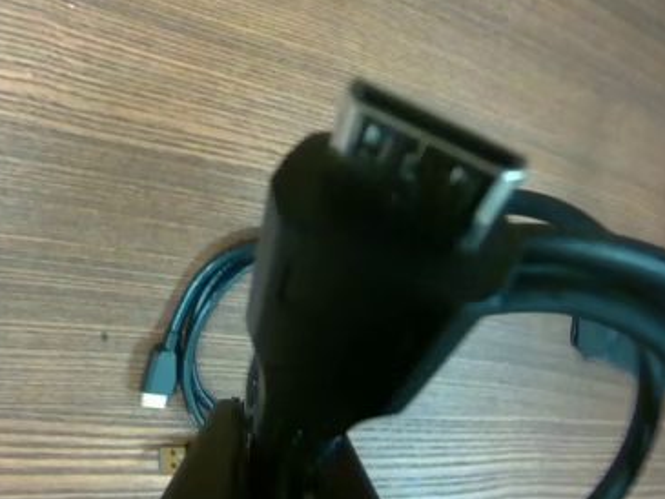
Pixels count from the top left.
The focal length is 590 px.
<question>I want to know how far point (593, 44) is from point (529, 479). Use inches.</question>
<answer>Roughly 11.3 in in a straight line.</answer>
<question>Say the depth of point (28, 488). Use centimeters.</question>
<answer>Maybe 24.3 cm.</answer>
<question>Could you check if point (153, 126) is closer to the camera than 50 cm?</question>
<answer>yes</answer>
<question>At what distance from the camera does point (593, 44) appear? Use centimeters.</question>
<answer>Roughly 38.6 cm from the viewpoint.</answer>
